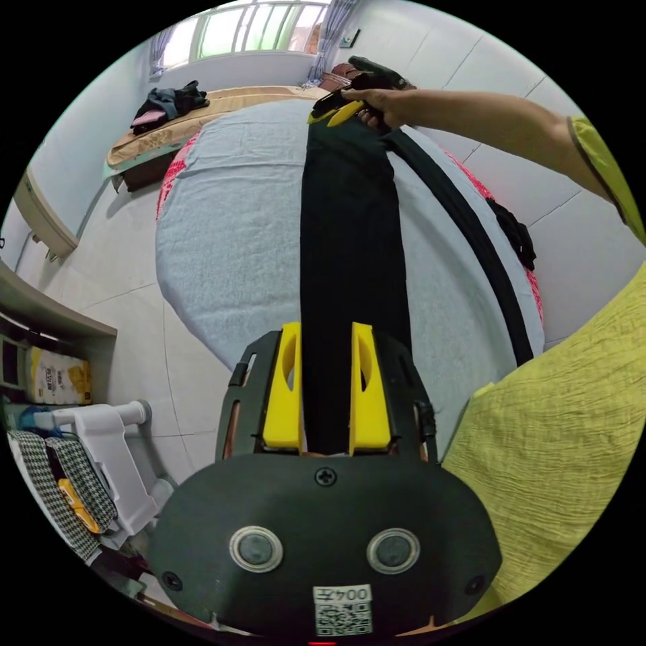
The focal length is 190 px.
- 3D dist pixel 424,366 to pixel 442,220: 331 millimetres.
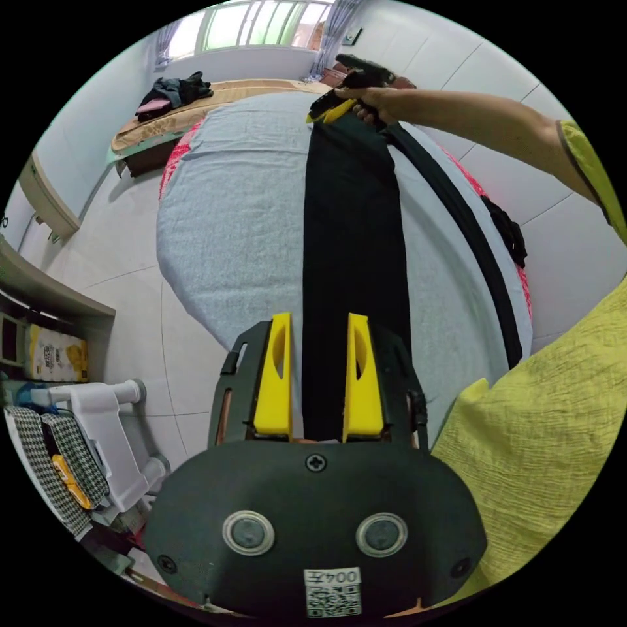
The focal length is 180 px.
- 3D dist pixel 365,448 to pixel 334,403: 134 millimetres.
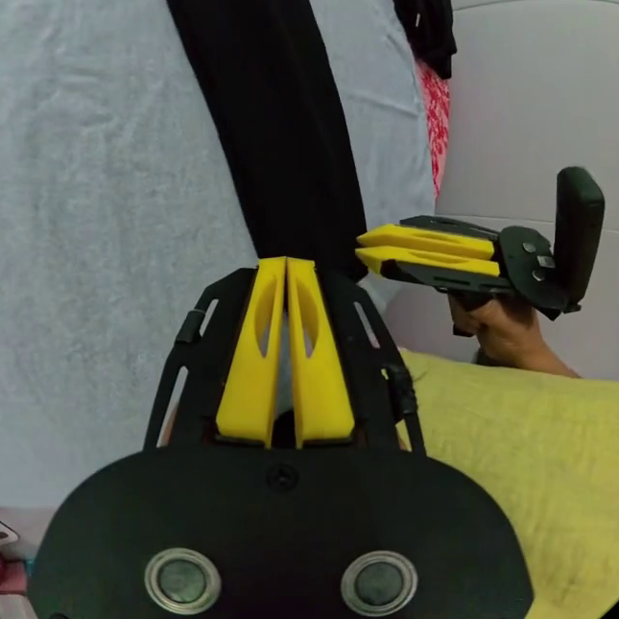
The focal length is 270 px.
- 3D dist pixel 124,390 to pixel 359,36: 515 millimetres.
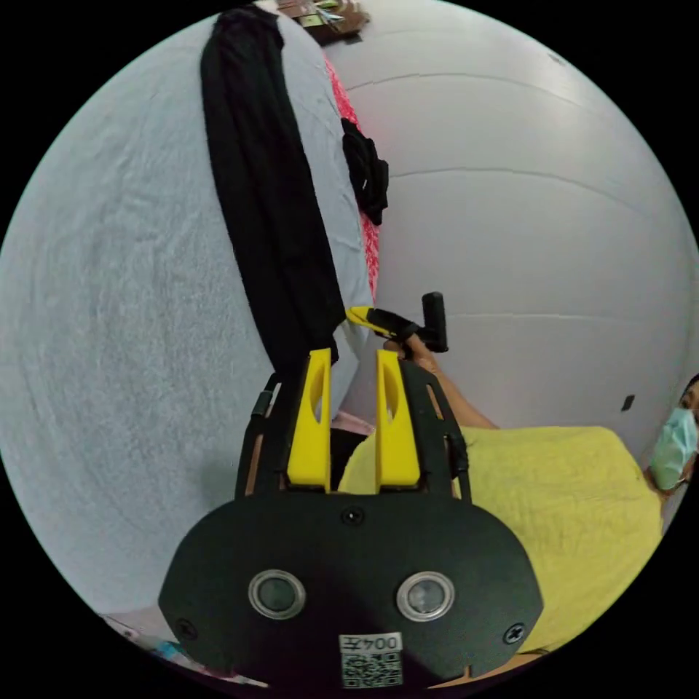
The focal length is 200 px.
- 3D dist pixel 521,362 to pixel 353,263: 987 millimetres.
